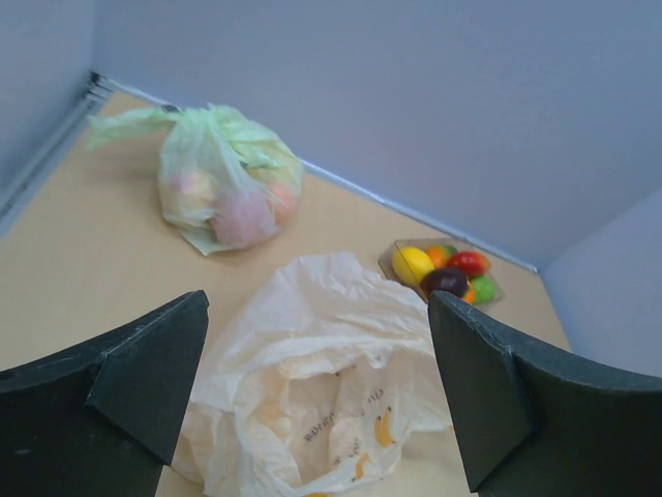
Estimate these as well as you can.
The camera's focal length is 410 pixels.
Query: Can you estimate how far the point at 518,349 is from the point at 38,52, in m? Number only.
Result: 0.684
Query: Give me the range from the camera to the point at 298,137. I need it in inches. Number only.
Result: 33.1
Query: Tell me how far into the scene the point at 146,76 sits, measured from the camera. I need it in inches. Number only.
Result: 29.4
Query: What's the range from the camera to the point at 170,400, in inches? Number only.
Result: 4.6
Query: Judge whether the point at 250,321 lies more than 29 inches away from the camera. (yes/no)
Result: No
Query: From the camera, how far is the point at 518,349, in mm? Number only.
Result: 88
